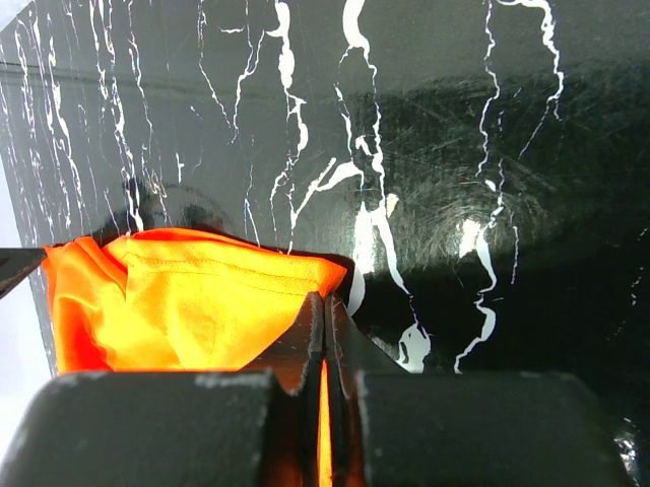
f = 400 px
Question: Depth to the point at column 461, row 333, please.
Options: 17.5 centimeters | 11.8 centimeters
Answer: 11.8 centimeters

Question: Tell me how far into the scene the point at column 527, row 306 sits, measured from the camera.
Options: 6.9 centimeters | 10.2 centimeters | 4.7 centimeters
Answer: 10.2 centimeters

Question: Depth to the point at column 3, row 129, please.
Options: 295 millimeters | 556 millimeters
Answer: 556 millimeters

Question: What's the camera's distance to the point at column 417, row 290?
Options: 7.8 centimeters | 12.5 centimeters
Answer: 12.5 centimeters

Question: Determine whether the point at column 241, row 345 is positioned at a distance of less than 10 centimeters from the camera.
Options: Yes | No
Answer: No

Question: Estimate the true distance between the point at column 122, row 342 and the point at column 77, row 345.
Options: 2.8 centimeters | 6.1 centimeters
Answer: 6.1 centimeters

